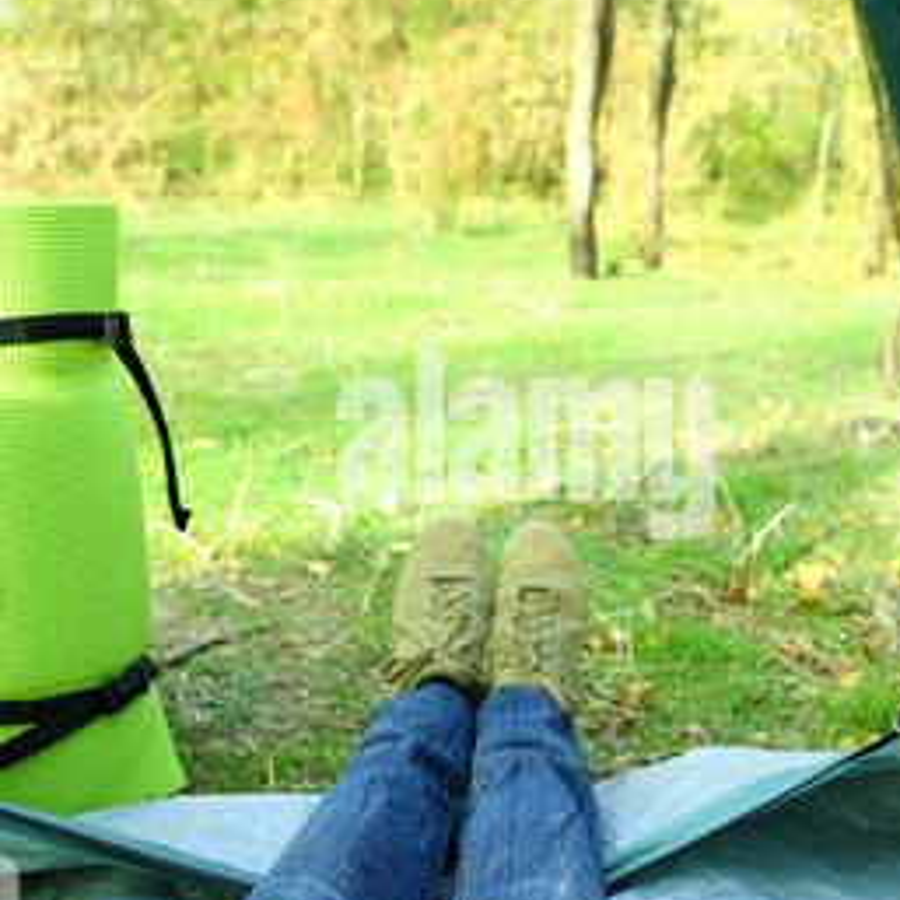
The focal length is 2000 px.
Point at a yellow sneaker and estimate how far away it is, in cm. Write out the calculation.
Pixel: (541, 614)
Opposite edges: (537, 523), (565, 712)
Apparent size = √((565 − 537)² + (712 − 523)²) = 191 px
Real size ≈ 19.5 cm
Depth = focal length × real size ÷ apparent size = 2000 × 19.5 ÷ 191 = 204.2 cm
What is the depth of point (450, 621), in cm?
202.1
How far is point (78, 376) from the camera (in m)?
1.875
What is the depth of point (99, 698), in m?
1.890
